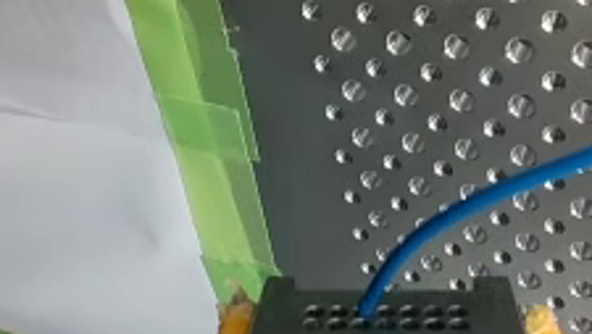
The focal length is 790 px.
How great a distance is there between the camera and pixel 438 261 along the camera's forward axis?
1.044ft

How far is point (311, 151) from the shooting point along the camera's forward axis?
30.9 cm

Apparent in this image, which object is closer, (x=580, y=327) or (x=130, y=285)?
(x=580, y=327)

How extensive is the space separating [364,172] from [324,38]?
5.7 centimetres

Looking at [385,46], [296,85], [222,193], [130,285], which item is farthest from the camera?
[130,285]

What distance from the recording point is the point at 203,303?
417mm

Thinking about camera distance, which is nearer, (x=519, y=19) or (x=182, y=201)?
(x=519, y=19)

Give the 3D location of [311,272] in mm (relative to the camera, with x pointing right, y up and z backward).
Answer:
(7, -48, -358)

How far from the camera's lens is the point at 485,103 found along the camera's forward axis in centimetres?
25.8

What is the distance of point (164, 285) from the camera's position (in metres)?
0.422

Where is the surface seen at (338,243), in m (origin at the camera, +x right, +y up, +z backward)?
(0.018, -0.033, -0.336)

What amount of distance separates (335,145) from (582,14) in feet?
0.356

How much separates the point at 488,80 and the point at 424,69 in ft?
0.070

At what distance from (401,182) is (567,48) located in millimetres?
87

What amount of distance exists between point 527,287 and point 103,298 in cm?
26.1

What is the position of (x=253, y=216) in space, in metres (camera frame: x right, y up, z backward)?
(-0.018, -0.022, -0.351)

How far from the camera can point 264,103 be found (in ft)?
0.999

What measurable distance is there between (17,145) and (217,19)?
17.5 cm

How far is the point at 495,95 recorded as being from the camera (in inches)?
10.01

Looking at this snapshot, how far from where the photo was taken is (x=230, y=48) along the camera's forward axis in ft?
0.967

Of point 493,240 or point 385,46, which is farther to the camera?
point 493,240

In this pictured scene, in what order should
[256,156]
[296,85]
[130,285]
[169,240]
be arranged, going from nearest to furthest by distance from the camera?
[296,85] < [256,156] < [169,240] < [130,285]

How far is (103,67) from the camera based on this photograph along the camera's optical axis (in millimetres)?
338
